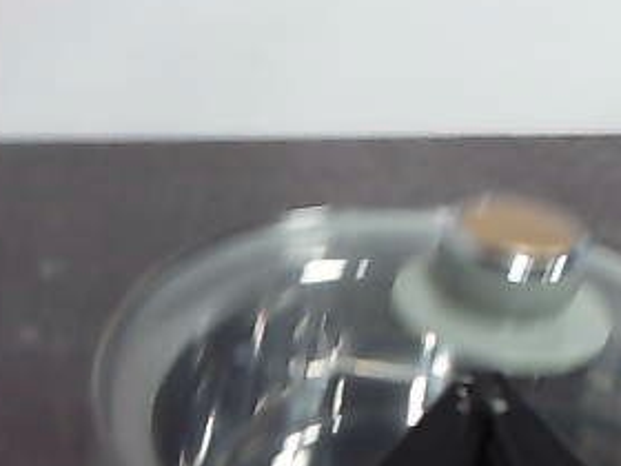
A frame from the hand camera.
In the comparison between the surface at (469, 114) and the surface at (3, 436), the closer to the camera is the surface at (3, 436).
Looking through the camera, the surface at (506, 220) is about 310 millimetres away.
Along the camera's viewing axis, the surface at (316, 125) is 854 millimetres out.
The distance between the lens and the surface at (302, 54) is 820 millimetres.
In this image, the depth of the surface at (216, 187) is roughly 757 millimetres.
